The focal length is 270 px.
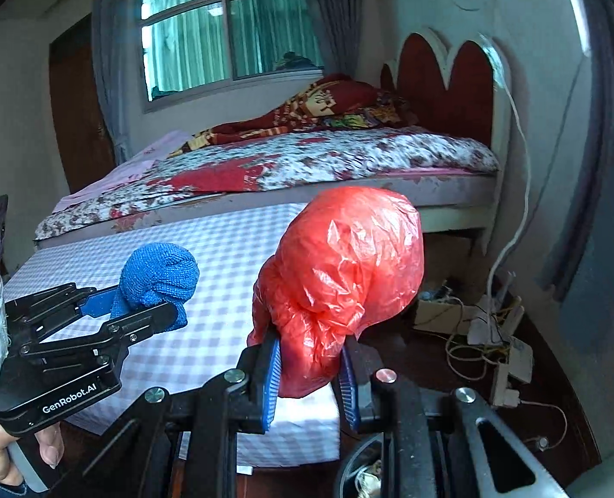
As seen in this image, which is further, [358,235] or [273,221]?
[273,221]

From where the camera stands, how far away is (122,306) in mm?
148

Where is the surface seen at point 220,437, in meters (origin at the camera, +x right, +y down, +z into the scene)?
(-0.021, 0.046, 0.051)

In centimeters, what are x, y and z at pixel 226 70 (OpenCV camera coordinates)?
(-64.7, -145.9, 174.5)

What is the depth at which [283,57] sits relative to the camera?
1921 millimetres

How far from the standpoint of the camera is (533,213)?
24.20 inches

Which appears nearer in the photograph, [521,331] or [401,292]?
[401,292]

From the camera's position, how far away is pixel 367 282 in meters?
0.097

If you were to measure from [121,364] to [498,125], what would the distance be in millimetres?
1035

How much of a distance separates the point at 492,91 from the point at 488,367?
899mm

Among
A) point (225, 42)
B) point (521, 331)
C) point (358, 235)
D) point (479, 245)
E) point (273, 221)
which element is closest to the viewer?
point (358, 235)

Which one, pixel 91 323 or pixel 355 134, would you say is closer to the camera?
pixel 91 323

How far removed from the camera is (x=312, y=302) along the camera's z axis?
0.096 meters

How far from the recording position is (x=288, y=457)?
29.2cm

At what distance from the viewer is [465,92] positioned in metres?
0.776

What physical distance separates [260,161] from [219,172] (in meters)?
0.127

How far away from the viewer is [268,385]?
0.248ft

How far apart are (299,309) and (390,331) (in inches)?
31.67

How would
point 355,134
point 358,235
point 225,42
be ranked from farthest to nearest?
point 225,42 → point 355,134 → point 358,235

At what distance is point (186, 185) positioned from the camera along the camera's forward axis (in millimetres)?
723

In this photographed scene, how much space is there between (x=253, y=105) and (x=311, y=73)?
52.8 cm

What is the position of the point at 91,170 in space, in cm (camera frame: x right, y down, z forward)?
(-206.4, -77.5, 185.7)

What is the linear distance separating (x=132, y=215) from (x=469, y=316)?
111.7 centimetres
